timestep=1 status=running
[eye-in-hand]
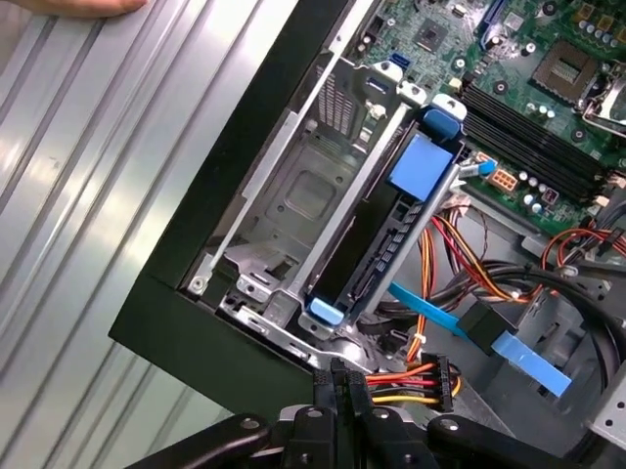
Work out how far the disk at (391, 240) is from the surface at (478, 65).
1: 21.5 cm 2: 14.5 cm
1: 21.5 cm

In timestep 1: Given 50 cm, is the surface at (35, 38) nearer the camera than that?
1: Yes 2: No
1: Yes

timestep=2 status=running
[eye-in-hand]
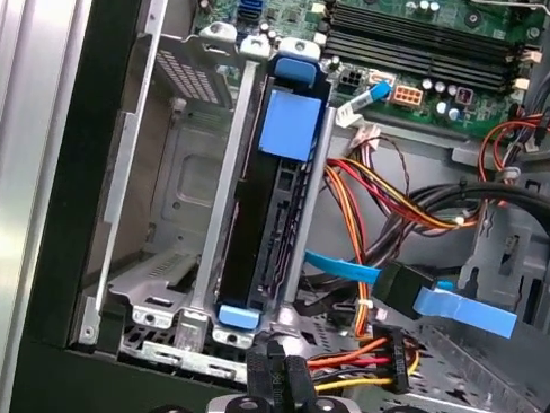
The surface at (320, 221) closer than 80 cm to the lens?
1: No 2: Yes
2: Yes

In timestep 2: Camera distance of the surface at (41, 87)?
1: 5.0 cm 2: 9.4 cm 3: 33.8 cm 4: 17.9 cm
3: 33.8 cm

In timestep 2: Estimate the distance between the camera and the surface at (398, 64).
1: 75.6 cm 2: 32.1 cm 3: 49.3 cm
2: 32.1 cm

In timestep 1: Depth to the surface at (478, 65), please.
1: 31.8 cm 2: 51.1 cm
1: 31.8 cm

